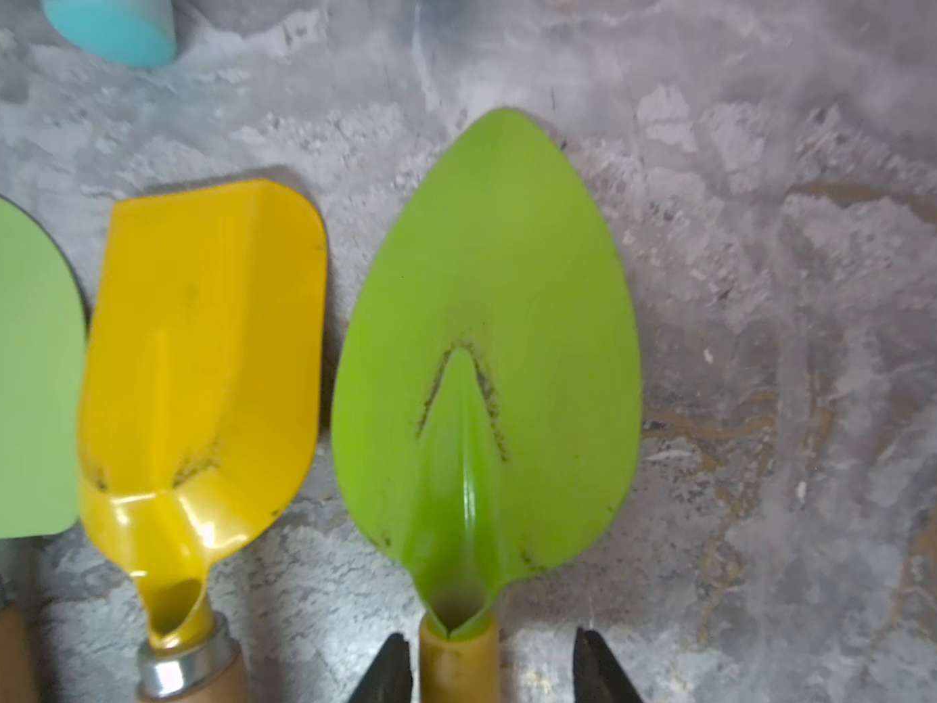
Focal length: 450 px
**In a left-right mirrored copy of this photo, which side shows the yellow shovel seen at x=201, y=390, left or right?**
right

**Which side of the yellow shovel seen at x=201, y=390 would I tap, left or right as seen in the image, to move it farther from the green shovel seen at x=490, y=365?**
right

